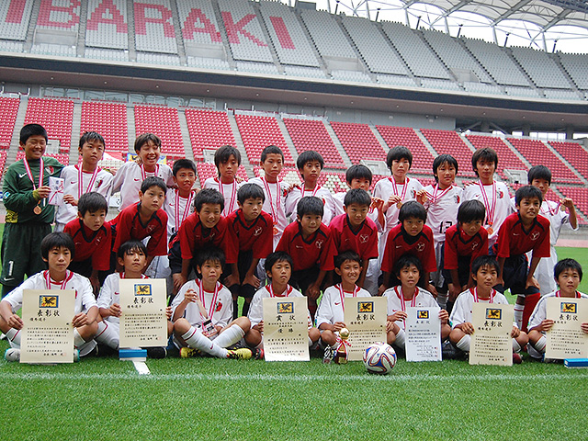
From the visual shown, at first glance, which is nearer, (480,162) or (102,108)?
(480,162)

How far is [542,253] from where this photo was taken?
479 centimetres

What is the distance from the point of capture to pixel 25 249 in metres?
4.59

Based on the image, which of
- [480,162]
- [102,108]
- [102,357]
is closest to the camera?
[102,357]

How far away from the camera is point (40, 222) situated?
4672mm

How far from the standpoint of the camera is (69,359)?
3625 mm

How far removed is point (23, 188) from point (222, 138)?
19461mm

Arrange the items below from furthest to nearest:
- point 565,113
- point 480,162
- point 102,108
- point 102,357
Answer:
point 565,113 > point 102,108 > point 480,162 > point 102,357

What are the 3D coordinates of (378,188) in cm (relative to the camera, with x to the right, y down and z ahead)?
(98, -36, 538)

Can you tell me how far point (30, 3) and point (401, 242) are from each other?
29083 mm

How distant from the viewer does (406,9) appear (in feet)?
102

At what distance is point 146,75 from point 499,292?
22299 millimetres

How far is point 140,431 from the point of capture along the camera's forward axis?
251 centimetres

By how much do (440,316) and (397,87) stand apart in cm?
2369

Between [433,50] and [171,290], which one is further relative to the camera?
[433,50]

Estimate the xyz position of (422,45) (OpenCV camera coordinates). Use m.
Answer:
(8.40, -11.47, 30.70)

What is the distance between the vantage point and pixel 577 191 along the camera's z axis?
25406mm

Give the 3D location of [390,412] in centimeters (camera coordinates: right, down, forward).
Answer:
(60, 119, 291)

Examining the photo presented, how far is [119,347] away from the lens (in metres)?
3.79

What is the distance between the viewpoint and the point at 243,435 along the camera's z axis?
8.23 ft

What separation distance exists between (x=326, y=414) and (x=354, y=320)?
1.27 metres

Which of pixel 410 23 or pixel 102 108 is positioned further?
pixel 410 23

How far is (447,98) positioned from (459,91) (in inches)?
29.1
